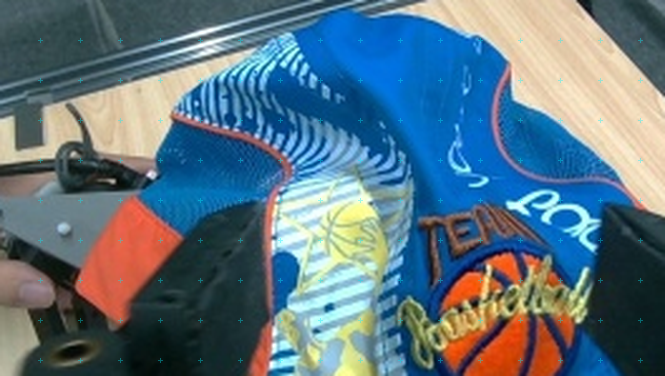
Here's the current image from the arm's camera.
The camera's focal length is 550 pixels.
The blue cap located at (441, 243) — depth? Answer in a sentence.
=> The range from the camera to the blue cap located at (441, 243) is 0.108 meters.
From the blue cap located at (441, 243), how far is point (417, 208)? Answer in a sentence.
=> The segment joining the blue cap located at (441, 243) and point (417, 208) has a length of 0.011 meters.
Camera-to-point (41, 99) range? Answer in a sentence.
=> The picture puts point (41, 99) at a depth of 0.503 meters.
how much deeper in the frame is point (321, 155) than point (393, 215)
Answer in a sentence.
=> Point (321, 155) is more remote from the camera than point (393, 215) by 0.025 meters.
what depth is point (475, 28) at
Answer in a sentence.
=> Along the camera's viewing axis, point (475, 28) is 0.530 meters out.
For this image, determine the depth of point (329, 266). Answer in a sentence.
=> Point (329, 266) sits 0.130 meters from the camera.
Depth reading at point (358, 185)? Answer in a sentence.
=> The range from the camera to point (358, 185) is 0.134 meters.
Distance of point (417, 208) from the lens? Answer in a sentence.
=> From the lens, point (417, 208) is about 0.116 meters away.
